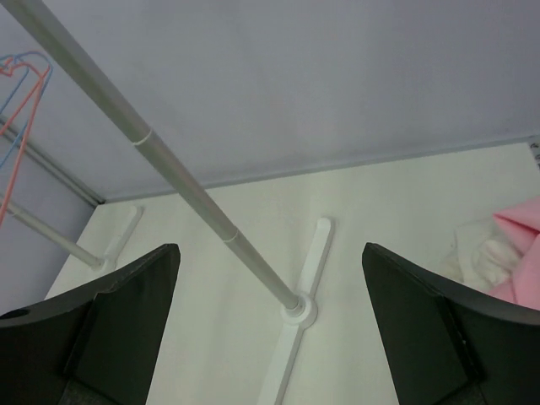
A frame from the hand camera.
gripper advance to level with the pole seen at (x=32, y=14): 138 mm.
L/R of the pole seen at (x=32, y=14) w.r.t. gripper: Left.
